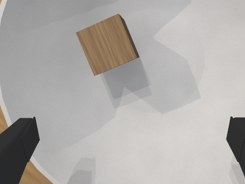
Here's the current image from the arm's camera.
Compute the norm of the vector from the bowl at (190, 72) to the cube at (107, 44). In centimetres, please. 6.8 centimetres
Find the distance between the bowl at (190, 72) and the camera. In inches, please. 7.3 inches
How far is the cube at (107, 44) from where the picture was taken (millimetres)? 159 millimetres
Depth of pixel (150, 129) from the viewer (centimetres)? 19.5 centimetres
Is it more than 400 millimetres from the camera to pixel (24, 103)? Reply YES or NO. NO
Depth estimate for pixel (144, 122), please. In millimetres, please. 196 millimetres
